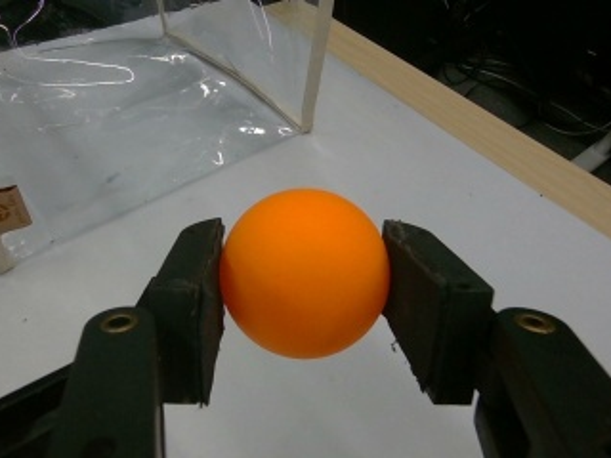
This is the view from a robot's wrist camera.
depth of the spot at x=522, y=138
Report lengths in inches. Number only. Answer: 16.9
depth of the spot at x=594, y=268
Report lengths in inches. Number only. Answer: 12.0
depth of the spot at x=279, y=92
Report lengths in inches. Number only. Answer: 14.8
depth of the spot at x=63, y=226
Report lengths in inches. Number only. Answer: 10.1
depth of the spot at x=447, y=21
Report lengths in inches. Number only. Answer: 63.6
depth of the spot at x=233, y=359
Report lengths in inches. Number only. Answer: 8.7
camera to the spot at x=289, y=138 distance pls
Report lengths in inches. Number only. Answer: 13.5
